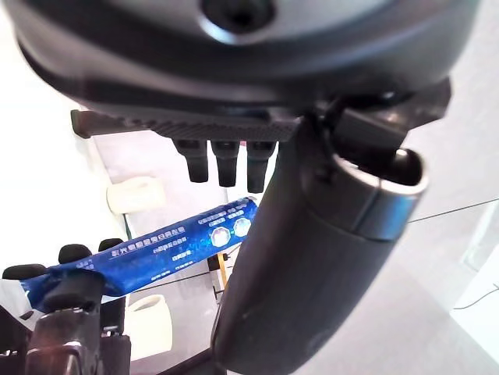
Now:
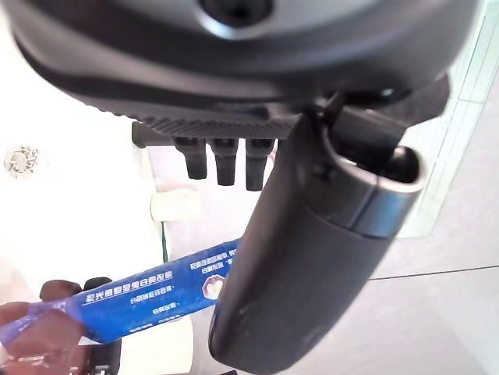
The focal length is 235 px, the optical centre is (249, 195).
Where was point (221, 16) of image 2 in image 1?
on the gripper
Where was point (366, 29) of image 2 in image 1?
on the gripper
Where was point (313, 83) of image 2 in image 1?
on the gripper
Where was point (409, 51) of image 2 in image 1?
on the gripper
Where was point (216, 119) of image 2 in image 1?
on the gripper
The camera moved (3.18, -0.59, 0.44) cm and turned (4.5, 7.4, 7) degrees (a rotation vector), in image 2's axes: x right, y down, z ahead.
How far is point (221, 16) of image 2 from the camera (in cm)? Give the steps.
Same point in image 1: it moves with the camera, so can't triangulate
Depth by eye ≈ 4.1 cm
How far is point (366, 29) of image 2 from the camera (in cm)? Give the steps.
Same point in image 1: it moves with the camera, so can't triangulate
Depth by eye ≈ 4.2 cm
